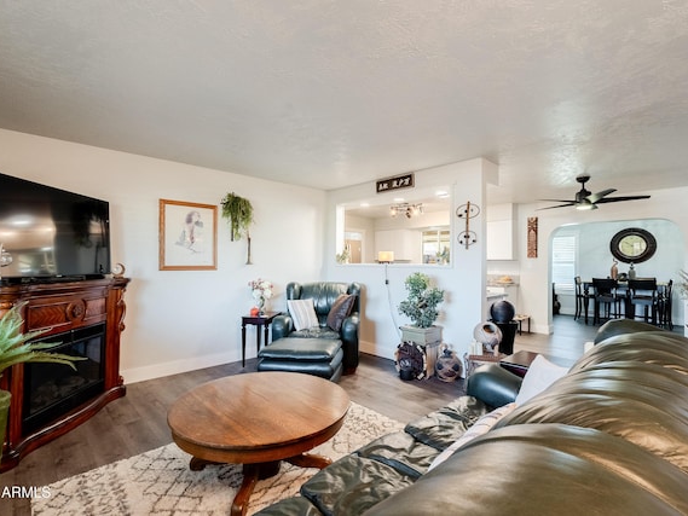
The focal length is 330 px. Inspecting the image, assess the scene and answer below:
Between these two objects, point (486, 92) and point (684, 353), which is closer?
point (684, 353)

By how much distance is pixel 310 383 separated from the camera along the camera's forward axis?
235 centimetres

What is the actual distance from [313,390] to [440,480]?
6.31 ft

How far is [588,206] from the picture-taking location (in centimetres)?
426

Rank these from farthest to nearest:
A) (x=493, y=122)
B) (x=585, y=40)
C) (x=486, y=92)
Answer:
(x=493, y=122)
(x=486, y=92)
(x=585, y=40)

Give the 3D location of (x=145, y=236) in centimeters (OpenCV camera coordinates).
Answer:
(-222, -24, 378)

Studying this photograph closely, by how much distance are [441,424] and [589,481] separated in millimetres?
1392

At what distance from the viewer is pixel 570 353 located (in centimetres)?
488

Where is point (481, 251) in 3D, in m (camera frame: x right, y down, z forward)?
(1.53, -0.07, 3.68)

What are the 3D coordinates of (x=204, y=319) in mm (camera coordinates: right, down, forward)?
(-1726, 766, 4189)

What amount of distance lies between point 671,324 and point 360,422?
7.81 metres

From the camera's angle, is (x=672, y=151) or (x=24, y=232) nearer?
(x=24, y=232)

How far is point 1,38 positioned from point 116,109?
0.80m

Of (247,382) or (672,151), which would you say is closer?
(247,382)

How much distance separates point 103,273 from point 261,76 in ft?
7.95

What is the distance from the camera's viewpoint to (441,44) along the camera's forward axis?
175 centimetres

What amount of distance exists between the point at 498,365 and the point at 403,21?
2052 mm

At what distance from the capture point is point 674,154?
3.41m

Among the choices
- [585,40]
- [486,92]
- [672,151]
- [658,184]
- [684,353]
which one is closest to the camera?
[684,353]

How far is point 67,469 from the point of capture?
6.87 feet

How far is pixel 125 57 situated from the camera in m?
1.94

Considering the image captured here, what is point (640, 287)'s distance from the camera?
667 cm

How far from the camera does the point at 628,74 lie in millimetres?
1992
